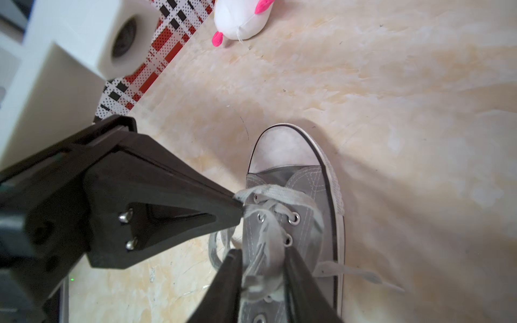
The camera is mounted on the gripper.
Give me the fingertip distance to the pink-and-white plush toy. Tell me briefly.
Approximately 34.5 cm.
